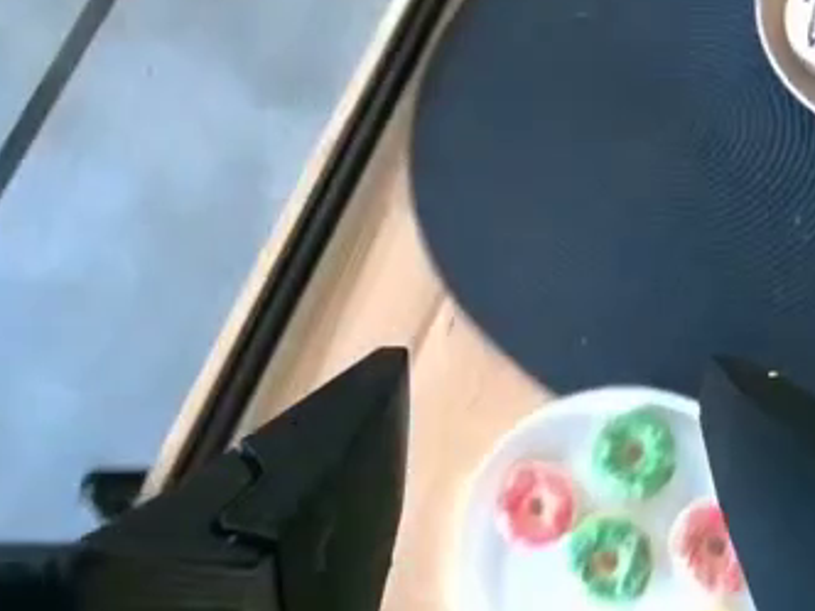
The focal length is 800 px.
Q1. 5.7 cm of clearance, enough for the pink donut at column 533, row 491?
A1. Yes

Q2. Could a parallel gripper set to 3 cm close around the green donut at column 610, row 545?
A2. No

Q3. depth from camera for the pink donut at column 533, row 491
Answer in centimeters.
A3. 45.5

